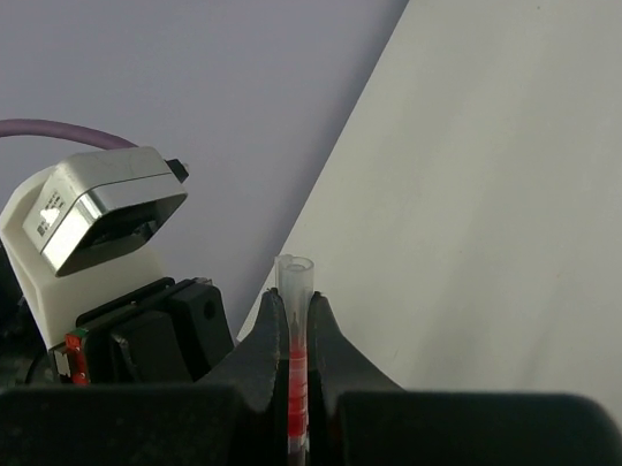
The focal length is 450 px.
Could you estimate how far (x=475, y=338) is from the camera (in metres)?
0.381

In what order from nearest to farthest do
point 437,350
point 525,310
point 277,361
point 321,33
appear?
point 277,361 < point 525,310 < point 437,350 < point 321,33

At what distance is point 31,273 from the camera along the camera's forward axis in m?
0.150

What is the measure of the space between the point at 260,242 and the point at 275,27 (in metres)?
0.327

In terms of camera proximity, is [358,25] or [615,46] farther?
[358,25]

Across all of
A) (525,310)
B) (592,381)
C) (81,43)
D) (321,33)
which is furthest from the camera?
(321,33)

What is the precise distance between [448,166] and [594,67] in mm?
157

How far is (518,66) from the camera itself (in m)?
0.490

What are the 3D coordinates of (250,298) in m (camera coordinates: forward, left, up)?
(0.719, 0.097, -0.106)

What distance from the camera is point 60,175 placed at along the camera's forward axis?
0.139 metres

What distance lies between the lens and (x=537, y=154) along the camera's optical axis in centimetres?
42.3

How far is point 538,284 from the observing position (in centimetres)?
36.4

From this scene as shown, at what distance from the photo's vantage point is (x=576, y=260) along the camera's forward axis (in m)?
0.352

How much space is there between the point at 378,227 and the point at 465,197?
110 mm

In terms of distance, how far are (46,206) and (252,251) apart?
56.8cm

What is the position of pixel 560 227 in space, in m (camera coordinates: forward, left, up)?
(0.374, -0.207, 0.005)

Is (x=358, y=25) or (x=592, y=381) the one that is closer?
(x=592, y=381)

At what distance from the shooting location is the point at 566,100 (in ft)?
1.403

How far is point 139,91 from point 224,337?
19.27 inches

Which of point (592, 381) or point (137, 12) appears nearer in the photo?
point (592, 381)

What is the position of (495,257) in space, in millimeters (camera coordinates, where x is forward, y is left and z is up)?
(404, -165, -22)

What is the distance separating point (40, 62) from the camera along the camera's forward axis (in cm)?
51.8

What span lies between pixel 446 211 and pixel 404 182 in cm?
8.2
